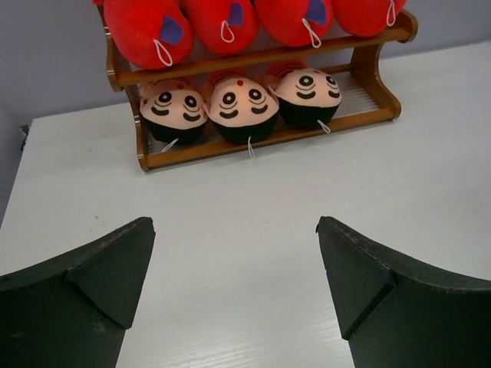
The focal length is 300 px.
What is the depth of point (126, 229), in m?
0.12
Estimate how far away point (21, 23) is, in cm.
49.9
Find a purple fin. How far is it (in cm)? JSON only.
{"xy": [171, 31], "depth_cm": 38.1}
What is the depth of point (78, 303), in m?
0.08
